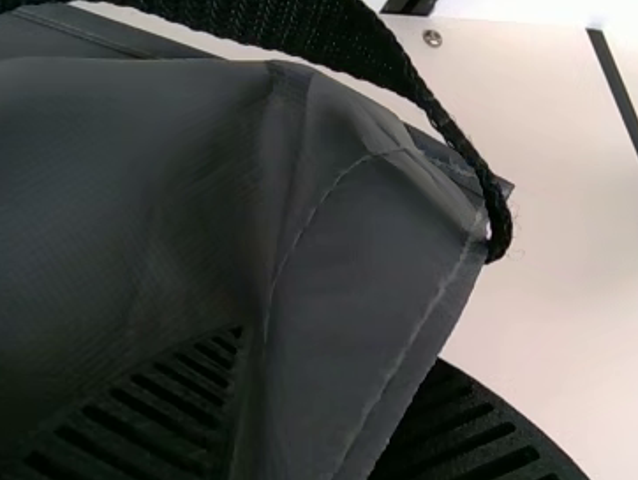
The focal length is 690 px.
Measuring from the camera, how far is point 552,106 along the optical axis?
489 mm

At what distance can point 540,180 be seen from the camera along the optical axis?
455 millimetres

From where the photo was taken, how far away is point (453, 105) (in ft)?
1.47

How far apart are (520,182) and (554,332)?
3.98 inches

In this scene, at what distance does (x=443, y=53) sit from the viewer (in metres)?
0.46

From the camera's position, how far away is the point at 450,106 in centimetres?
44.7

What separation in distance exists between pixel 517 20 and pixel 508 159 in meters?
0.12

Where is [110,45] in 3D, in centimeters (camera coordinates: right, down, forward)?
(-9.1, -8.5, 30.9)

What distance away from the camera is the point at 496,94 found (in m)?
0.47

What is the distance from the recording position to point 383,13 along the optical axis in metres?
0.46

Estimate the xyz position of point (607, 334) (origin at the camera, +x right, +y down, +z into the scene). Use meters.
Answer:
(0.186, 0.061, 0.432)

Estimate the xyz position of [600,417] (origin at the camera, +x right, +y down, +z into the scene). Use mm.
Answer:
(171, 108, 405)

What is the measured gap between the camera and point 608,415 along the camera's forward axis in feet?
1.34

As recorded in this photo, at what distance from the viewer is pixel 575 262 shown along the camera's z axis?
1.454 ft
